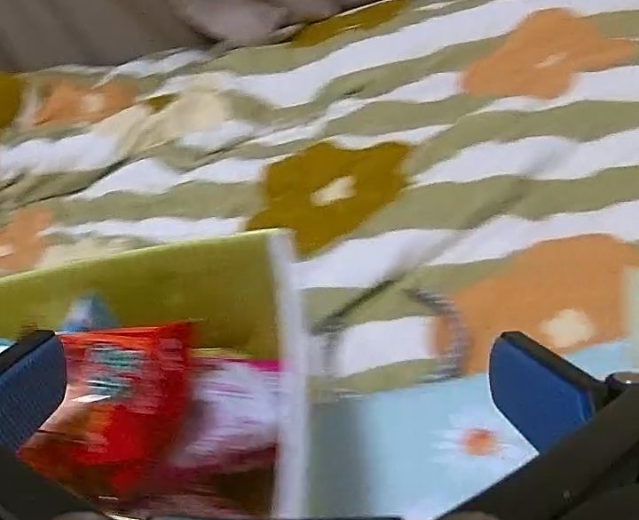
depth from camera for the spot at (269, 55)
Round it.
I'd say 1.14 metres.

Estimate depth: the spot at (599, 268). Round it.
About 0.66 metres from the camera.

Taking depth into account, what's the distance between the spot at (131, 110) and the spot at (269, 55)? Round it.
Around 0.27 metres.

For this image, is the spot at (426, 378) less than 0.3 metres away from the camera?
nope

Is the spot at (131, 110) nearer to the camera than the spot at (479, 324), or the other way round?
The spot at (479, 324) is in front.

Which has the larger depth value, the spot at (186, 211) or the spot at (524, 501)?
Probably the spot at (186, 211).

